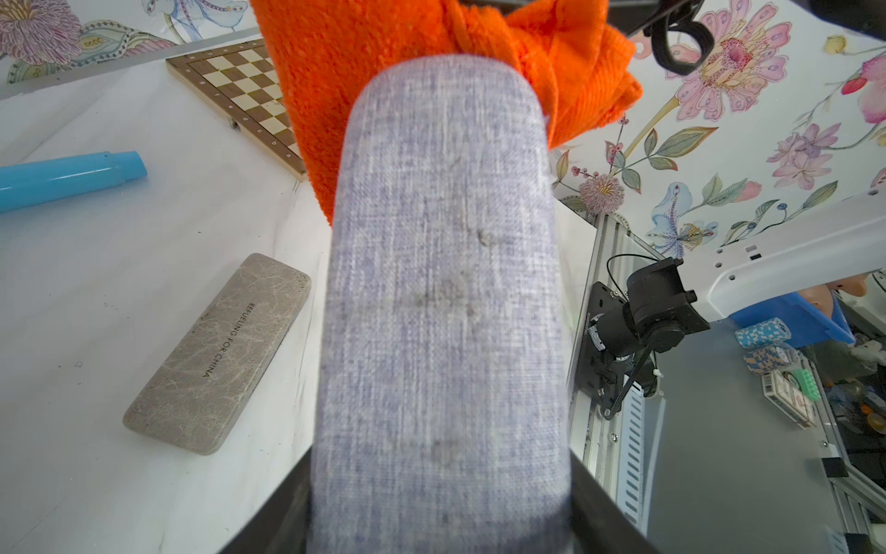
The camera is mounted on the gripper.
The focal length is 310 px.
**How broad is the flat grey stone-look case at (216, 354) in centimetres? Leave out the unit.**
7.0

**How far is the cloth at (383, 58) from me, looking through this camera in centimetres? Leave out the unit.**
8.9

